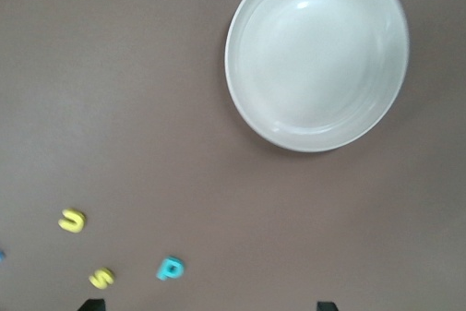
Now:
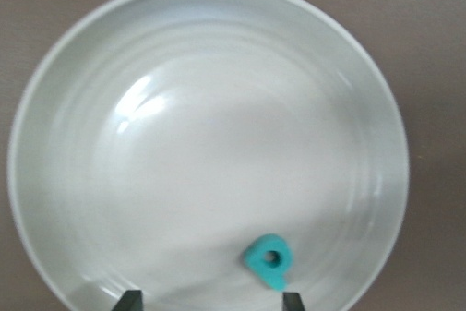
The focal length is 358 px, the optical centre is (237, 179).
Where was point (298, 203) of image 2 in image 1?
[355, 52]
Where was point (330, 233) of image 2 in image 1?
[376, 61]
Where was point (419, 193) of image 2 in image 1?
[413, 24]
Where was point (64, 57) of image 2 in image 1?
[234, 22]
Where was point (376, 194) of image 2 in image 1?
[391, 31]
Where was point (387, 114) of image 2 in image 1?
out of view
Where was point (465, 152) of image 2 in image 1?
out of view
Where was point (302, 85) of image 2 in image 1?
out of view
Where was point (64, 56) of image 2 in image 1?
[234, 22]
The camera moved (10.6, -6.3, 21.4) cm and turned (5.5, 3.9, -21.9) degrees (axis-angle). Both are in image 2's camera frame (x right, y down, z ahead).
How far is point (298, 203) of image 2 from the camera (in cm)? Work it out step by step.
In image 1: (355, 52)
Lens distortion: small
With the camera's turn undone = (355, 52) rotated by (-5.5, -3.9, 21.9) degrees = (357, 137)
Shift in y = 137 - 203 = -66 px
Pixels from centre = 137 - 179 = -42 px
Depth = (focal length * move down - pixels from centre * move ahead) / shift = (358 * (-6.3) - (-42) * 21.4) / (-66) = (-2255.4 - (-898.8)) / (-66) = -1356.6 / (-66) = 20.6 cm
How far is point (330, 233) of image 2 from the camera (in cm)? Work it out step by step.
In image 1: (376, 61)
Lens distortion: small
With the camera's turn undone = (376, 61) rotated by (-5.5, -3.9, 21.9) degrees = (373, 152)
Shift in y = 152 - 233 = -81 px
Pixels from centre = 152 - 179 = -27 px
Depth = (focal length * move down - pixels from centre * move ahead) / shift = (358 * (-6.3) - (-27) * 21.4) / (-81) = (-2255.4 - (-577.8)) / (-81) = -1677.6 / (-81) = 20.7 cm
